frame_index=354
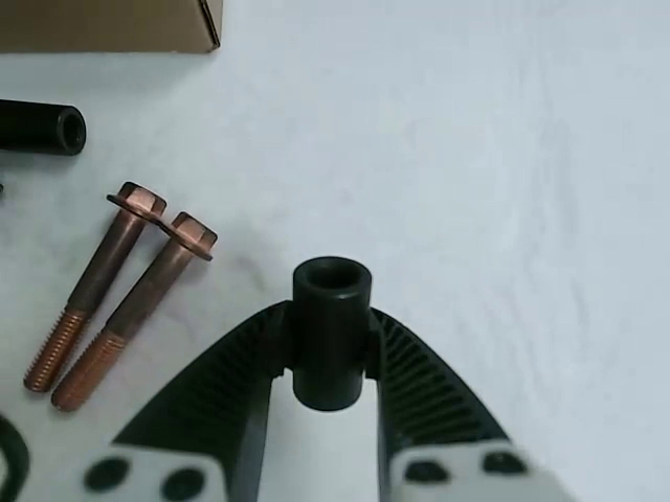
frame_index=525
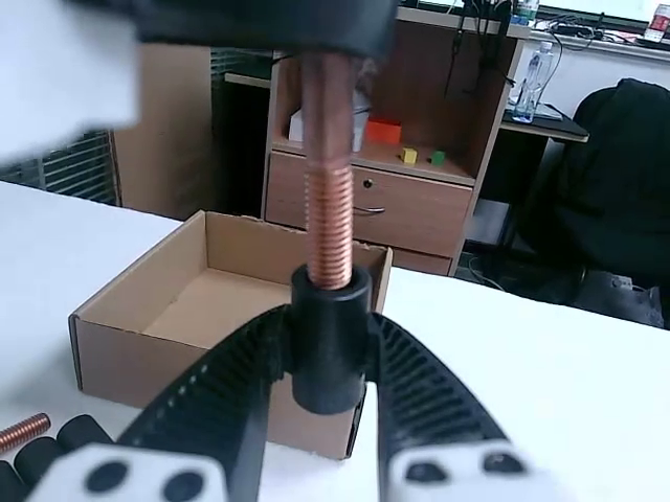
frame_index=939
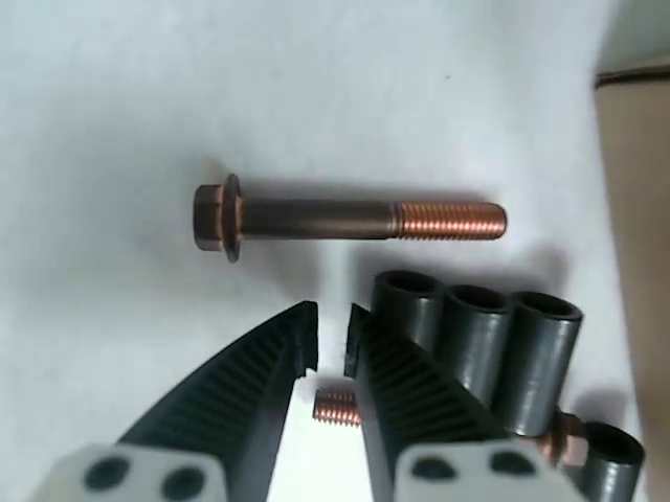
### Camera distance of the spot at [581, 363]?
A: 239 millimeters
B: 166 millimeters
B

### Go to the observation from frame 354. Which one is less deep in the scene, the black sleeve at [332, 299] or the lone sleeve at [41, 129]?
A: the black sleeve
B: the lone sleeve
A

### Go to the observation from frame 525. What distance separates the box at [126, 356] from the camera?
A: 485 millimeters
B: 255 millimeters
B

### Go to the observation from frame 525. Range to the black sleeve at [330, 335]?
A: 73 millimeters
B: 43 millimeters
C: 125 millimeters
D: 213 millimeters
C

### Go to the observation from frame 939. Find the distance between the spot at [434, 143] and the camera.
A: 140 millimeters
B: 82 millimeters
A

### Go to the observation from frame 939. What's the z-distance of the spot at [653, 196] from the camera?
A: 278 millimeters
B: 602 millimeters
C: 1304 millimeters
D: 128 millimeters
D

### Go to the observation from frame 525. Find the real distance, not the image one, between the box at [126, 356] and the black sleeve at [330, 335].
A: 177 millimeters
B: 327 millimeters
A

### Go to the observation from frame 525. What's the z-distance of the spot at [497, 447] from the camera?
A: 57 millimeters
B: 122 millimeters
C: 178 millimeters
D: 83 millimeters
D

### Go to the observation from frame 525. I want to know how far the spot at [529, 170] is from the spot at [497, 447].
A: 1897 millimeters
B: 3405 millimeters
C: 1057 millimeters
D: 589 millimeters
A

